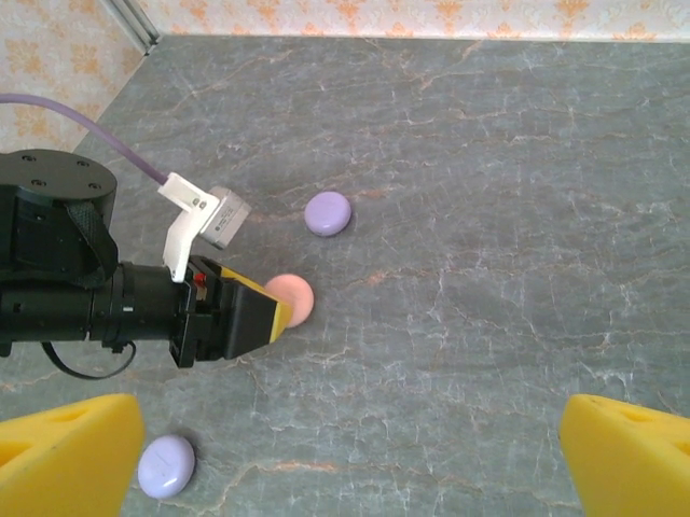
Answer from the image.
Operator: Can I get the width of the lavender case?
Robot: From the image, the width of the lavender case is estimated at 49 millimetres.
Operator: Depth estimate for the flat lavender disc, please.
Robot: The depth of the flat lavender disc is 355 millimetres.
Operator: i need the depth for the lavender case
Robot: In this image, the depth of the lavender case is roughly 432 millimetres.
